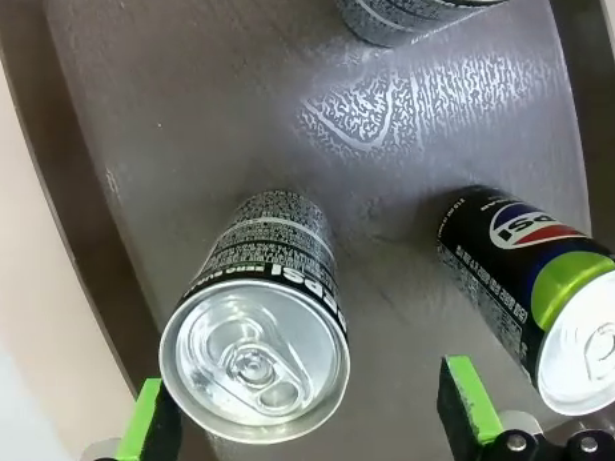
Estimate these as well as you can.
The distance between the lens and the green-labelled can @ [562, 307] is 13 centimeters.
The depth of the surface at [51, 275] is 25 centimeters.
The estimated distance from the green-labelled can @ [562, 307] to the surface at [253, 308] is 9 centimeters.
